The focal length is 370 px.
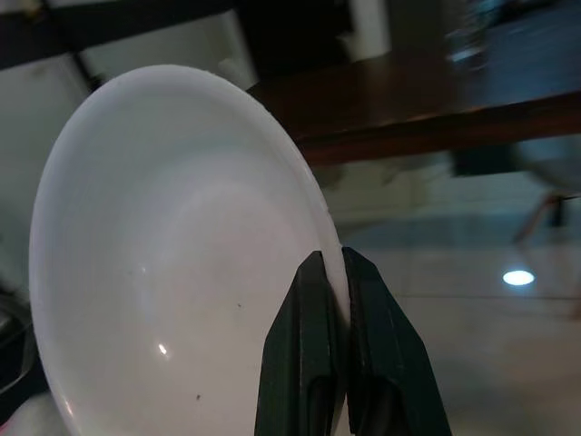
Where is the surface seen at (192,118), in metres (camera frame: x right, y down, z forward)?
(-0.032, -0.031, 0.119)

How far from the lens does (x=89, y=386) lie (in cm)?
14.1

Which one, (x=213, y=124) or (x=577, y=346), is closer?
(x=213, y=124)

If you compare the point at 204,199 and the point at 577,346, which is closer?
the point at 204,199

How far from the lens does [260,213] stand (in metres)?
0.125

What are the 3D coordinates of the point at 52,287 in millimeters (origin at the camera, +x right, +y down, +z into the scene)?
(-95, 30, 146)

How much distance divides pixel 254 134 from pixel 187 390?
0.321 feet

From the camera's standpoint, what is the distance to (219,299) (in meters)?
0.136

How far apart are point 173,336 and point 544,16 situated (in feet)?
3.753

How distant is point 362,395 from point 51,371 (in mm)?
131

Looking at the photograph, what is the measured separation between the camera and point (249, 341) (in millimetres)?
130

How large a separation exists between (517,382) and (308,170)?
3.181 ft

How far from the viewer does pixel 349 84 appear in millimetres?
888

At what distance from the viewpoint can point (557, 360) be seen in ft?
2.693

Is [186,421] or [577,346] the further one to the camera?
[577,346]

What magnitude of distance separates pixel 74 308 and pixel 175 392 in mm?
54

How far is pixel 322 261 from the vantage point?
3.41 inches

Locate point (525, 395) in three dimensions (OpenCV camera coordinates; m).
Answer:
(0.513, 0.398, 0.799)

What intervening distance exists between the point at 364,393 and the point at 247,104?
0.226 feet

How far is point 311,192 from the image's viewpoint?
0.271 ft

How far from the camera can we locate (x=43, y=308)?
0.475 ft
